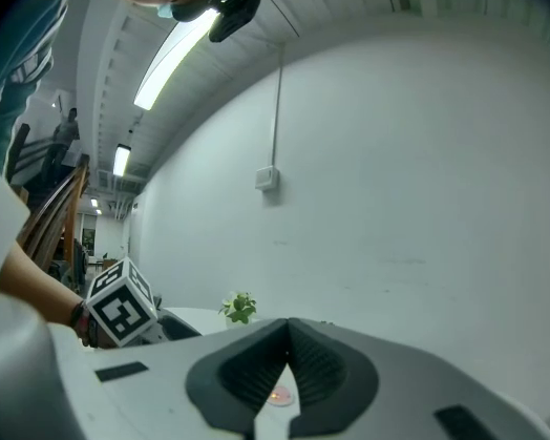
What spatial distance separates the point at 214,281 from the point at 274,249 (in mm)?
450

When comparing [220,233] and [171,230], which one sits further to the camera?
[171,230]

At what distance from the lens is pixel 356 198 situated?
456mm

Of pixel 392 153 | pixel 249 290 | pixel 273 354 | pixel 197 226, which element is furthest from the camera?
pixel 197 226

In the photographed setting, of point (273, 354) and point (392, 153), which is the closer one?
point (273, 354)

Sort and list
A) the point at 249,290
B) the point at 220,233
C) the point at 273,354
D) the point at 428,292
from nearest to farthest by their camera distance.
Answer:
the point at 273,354 < the point at 428,292 < the point at 249,290 < the point at 220,233

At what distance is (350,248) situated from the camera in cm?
44.0

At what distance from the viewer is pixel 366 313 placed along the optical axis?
36.5cm

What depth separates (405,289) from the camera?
0.319 metres

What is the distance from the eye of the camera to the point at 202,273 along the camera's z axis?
903 millimetres

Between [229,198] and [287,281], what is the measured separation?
0.533 meters

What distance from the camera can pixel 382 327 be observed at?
1.076ft

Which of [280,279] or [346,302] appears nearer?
[346,302]

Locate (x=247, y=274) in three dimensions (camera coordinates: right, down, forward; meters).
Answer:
(-0.126, 0.239, 0.672)

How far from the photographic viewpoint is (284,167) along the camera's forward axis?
65.1cm

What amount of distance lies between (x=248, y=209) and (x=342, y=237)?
17.52 inches

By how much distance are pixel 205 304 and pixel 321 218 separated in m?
0.842

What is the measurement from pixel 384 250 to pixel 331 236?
168 mm

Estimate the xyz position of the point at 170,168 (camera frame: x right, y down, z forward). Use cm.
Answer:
(-123.5, -62.6, 170.7)

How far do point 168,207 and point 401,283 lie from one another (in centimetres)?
186.3

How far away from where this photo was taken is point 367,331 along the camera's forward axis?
0.348 meters

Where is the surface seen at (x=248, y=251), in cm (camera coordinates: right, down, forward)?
(-12.0, 13.8, 69.2)

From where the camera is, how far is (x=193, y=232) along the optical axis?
1.039 meters
